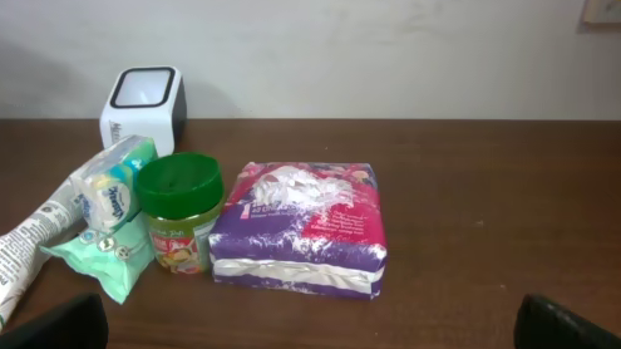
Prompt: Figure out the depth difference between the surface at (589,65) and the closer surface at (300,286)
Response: 10.1 in

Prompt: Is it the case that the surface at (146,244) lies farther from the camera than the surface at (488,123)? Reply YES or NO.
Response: NO

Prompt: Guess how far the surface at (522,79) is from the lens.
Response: 23.2 in

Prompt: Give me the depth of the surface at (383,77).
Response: 23.5 in

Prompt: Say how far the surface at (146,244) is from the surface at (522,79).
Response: 21.5 in

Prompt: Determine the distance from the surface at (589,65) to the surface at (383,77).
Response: 11.4 in

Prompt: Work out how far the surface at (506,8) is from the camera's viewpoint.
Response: 21.2 in

